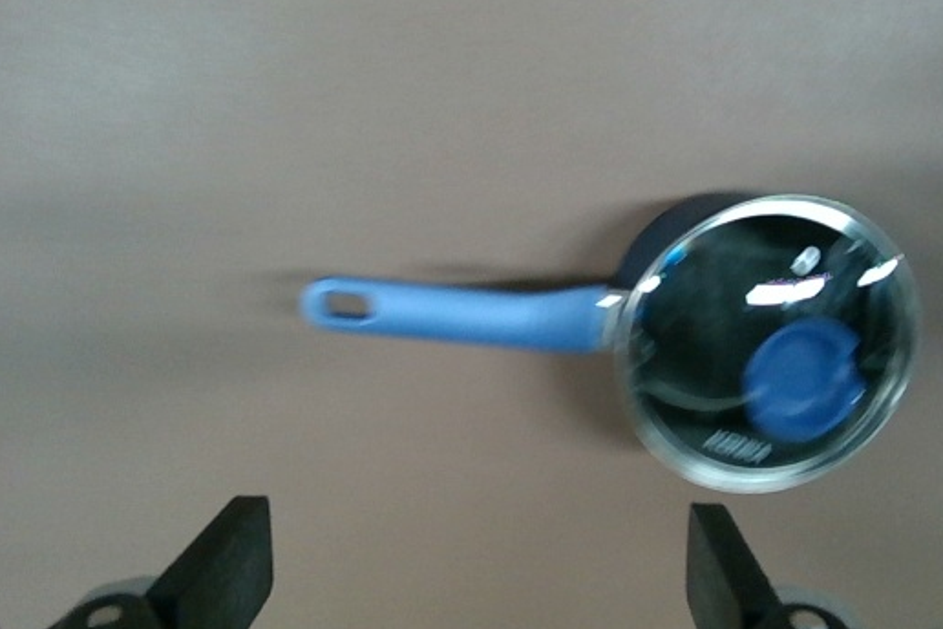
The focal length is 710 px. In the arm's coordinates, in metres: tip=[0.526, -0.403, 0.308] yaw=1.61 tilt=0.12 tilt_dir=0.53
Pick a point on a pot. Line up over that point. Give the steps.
Pot: pixel (768, 341)
Where the gripper would land: (482, 314)
Offset right in the image ≈ 0.144 m
Offset up in the image ≈ -0.011 m
Image right, in the arm's axes = (cos(yaw), sin(yaw)) = (cos(1.61), sin(1.61)) = (-0.039, 0.999)
Image up, in the arm's axes = (-sin(yaw), cos(yaw)) = (-0.999, -0.039)
Move = offset right · image right + offset up · image up = 0.144 · (-0.039, 0.999) + (-0.011) · (-0.999, -0.039) = (0.005, 0.144) m
New position = tip + move = (0.526, -0.403) + (0.005, 0.144) = (0.531, -0.259) m
Distance to move = √(0.005² + 0.144²) = 0.144 m
Lined up to begin with (within 0.02 m)? 0.144 ≥ 0.02, so no
